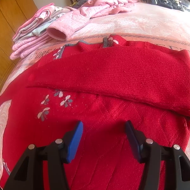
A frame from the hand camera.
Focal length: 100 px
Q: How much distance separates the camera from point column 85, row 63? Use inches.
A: Approximately 7.1 in.
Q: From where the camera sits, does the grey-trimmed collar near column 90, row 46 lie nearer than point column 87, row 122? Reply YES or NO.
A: NO.
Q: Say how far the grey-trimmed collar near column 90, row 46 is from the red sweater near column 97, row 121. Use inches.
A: Approximately 7.4 in.
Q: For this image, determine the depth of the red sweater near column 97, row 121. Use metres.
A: Approximately 0.125 m.
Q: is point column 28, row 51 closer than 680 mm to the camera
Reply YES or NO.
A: YES.
